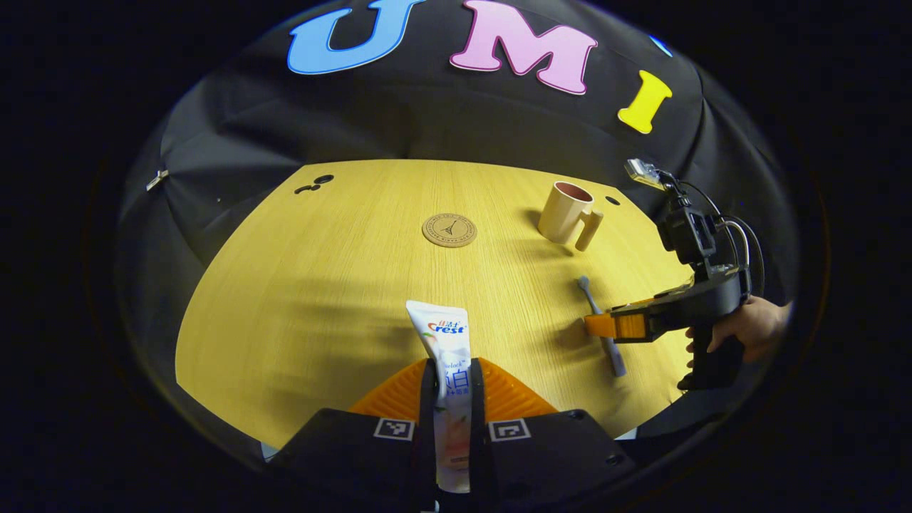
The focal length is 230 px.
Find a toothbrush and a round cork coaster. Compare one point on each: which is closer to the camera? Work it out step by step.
Toothbrush: at (615, 360), depth ~ 22.0 cm
Round cork coaster: at (449, 230), depth ~ 38.0 cm
Comparison: 22.0 < 38.0
Closer: toothbrush
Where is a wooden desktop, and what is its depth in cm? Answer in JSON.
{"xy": [320, 285], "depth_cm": 26.6}
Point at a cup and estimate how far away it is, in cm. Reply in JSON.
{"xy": [566, 213], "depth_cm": 34.5}
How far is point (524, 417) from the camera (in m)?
0.073
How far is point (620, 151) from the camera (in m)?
0.516
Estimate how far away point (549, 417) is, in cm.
6.4
